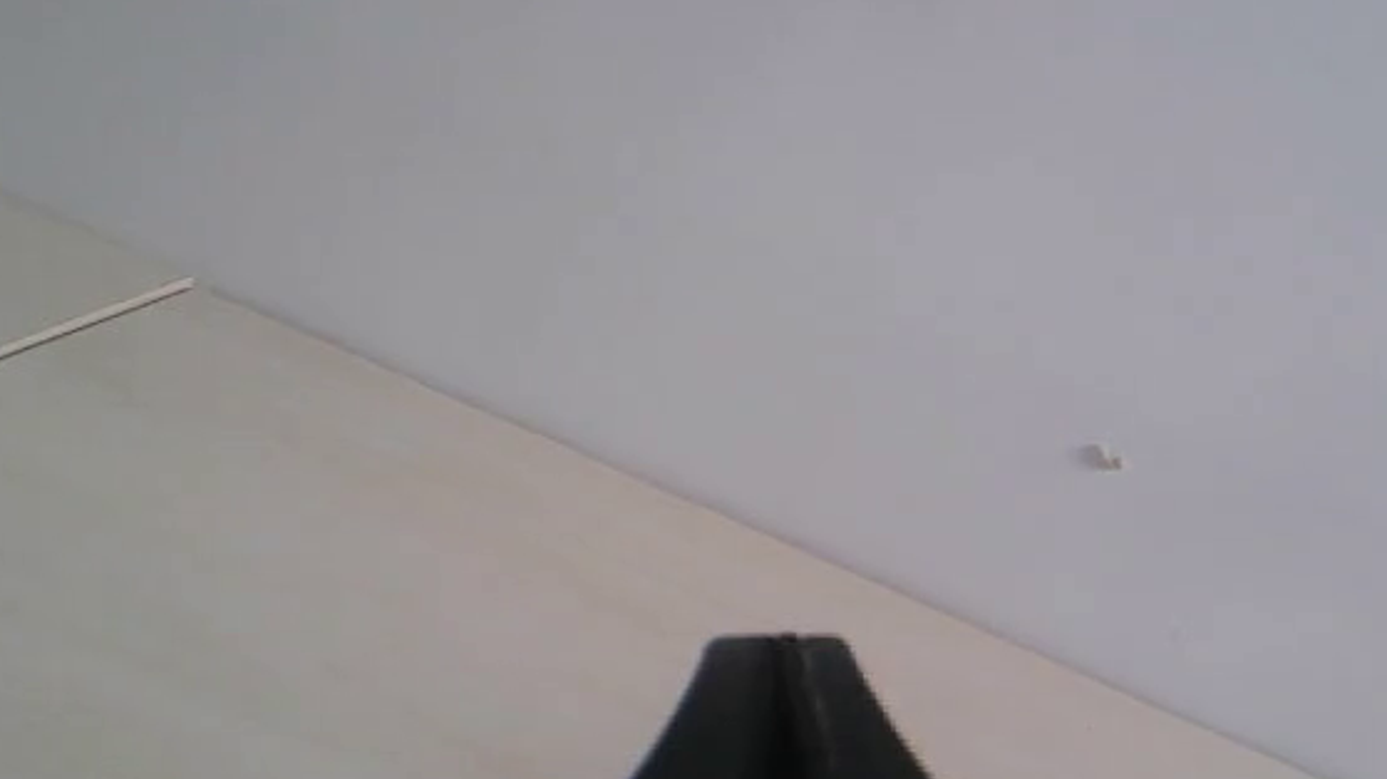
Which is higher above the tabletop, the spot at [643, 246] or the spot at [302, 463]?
It's the spot at [643, 246].
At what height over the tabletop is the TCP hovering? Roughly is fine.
The drop is 23 cm.
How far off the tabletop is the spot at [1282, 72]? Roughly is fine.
Its height is 35 cm.
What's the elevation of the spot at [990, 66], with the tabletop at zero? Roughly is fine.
It's 29 cm up.
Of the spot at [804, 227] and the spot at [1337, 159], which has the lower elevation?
The spot at [804, 227] is lower.
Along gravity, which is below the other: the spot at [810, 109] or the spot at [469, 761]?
The spot at [469, 761] is lower.
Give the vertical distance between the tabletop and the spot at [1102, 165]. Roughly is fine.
It's 27 cm up.
